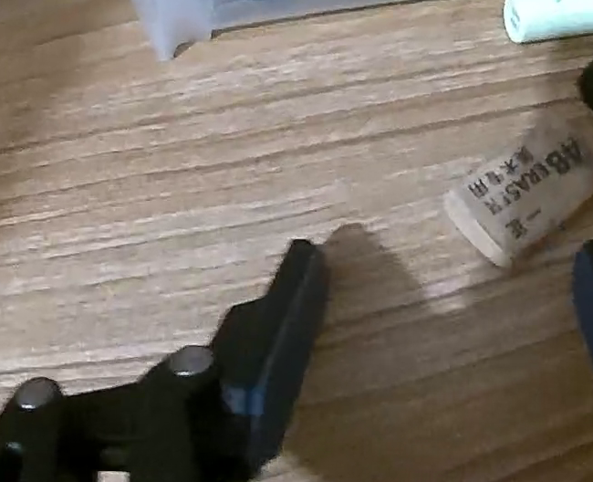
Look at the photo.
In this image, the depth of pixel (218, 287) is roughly 13.8 centimetres.
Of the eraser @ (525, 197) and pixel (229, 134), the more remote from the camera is pixel (229, 134).
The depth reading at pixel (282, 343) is 9.1 centimetres.
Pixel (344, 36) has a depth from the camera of 16.6 centimetres.
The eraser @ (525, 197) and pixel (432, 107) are 4.0 centimetres apart.
